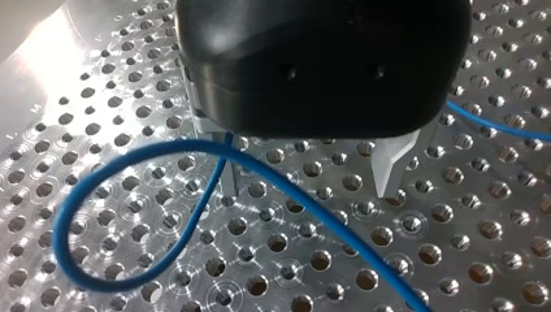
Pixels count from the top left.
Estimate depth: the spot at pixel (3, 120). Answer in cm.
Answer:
22.7 centimeters
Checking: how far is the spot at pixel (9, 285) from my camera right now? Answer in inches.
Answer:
6.9 inches
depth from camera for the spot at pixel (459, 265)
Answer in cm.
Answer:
16.1 centimeters
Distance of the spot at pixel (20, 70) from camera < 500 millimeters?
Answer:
yes
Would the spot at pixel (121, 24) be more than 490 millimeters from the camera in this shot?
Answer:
no
